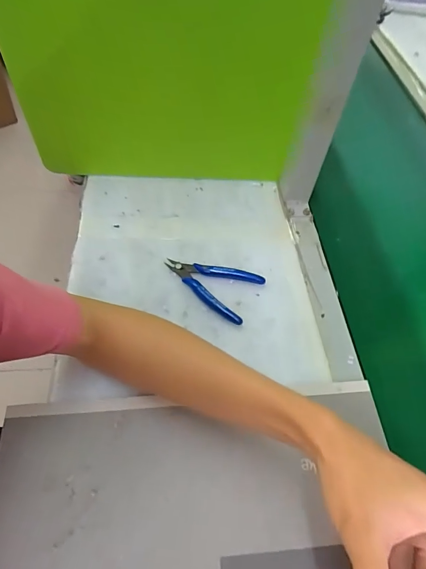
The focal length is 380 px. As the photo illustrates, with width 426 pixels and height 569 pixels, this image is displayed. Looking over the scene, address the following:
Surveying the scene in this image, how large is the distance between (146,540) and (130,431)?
9.1cm

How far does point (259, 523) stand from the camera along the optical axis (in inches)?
13.15

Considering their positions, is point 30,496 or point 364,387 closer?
point 30,496

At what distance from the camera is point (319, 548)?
0.322m

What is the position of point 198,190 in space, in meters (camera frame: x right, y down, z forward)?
(-0.022, -0.144, 0.582)

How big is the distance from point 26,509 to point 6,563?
0.123 ft

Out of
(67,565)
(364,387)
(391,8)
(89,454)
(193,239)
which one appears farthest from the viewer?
(391,8)

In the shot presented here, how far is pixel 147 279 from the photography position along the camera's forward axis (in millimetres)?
477

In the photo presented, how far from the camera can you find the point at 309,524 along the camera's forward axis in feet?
1.092

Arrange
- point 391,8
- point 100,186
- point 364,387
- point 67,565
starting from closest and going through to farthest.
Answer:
1. point 67,565
2. point 364,387
3. point 100,186
4. point 391,8

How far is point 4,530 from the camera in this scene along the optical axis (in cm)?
31.2

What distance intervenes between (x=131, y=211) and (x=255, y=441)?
35.0 cm

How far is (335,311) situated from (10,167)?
1.763 m

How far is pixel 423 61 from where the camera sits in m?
0.943

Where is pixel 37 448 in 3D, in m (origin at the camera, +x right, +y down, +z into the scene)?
(-0.164, 0.152, 0.355)

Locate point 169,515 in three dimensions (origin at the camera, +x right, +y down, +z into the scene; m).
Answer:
(-0.038, 0.202, 0.334)

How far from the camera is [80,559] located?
308 mm

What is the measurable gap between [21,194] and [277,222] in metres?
1.655

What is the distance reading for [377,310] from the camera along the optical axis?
62.8 centimetres

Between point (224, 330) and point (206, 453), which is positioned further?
point (224, 330)

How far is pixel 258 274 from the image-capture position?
1.591ft

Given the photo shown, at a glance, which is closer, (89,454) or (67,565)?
(67,565)

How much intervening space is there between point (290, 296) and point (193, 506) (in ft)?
0.847
